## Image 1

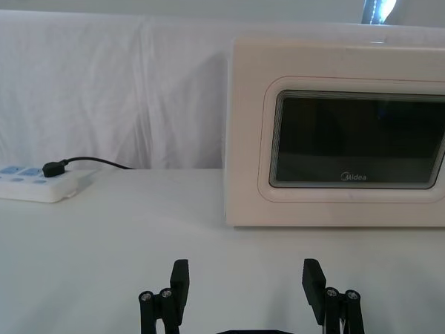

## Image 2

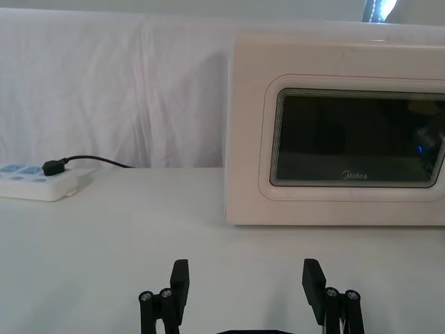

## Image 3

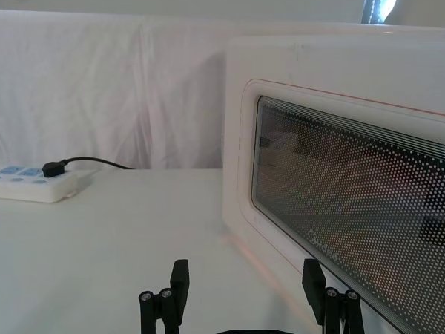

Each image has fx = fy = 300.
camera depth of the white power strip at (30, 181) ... 19 in.
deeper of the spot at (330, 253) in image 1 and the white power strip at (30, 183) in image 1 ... The white power strip at (30, 183) in image 1.
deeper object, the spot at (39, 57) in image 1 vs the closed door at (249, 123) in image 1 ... The spot at (39, 57) in image 1.
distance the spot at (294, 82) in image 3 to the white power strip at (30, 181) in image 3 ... 18 in.
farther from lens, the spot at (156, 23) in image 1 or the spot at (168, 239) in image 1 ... The spot at (156, 23) in image 1.
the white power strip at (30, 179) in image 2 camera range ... 19 in.
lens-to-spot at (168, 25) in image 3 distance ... 23 in.
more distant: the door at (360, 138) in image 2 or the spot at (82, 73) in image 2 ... The spot at (82, 73) in image 2.
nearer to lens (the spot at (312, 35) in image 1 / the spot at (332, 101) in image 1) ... The spot at (332, 101) in image 1.
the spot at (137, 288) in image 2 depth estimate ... 12 in.
